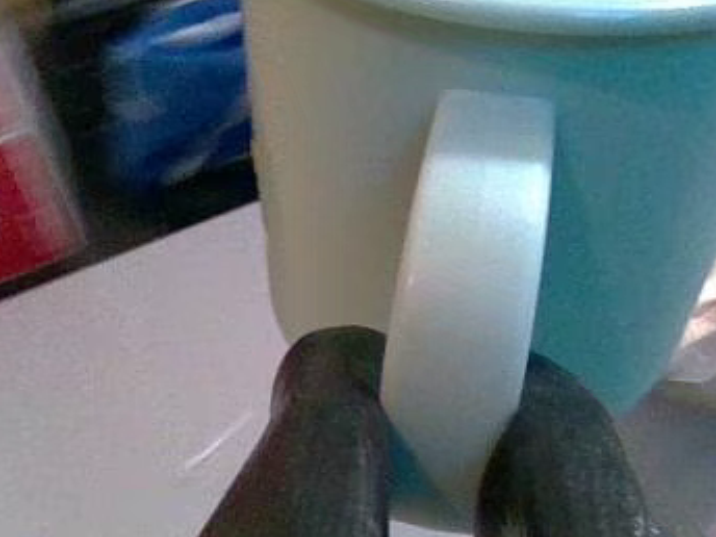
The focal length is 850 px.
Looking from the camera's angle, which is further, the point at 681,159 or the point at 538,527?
the point at 681,159

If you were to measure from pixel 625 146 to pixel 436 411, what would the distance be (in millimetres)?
38

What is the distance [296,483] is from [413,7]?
0.152 feet

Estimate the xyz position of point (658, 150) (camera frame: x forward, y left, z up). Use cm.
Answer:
(9.5, -3.4, 1.3)

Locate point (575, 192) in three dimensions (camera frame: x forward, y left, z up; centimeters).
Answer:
(9.6, -2.5, 0.9)

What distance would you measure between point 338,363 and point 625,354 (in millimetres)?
57

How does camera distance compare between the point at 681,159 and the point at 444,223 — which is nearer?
the point at 444,223

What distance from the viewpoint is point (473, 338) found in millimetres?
75

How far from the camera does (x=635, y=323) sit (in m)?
0.120

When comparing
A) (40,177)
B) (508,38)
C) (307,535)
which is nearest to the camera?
(307,535)

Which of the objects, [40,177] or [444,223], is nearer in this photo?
[444,223]

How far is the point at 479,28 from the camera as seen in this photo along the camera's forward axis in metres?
0.083

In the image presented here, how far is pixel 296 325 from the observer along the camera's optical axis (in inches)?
5.28

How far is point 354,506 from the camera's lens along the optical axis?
0.064 metres

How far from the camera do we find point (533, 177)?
0.081 metres

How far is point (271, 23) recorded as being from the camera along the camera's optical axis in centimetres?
10.2

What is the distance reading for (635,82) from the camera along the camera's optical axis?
8.7 cm

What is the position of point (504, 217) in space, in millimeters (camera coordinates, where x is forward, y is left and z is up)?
(78, -13, 5)

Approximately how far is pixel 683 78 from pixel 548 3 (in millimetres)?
18

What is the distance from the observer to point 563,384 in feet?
0.265

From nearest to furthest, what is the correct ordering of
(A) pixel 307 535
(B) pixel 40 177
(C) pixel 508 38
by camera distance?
(A) pixel 307 535, (C) pixel 508 38, (B) pixel 40 177

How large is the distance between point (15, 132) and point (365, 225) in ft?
1.862
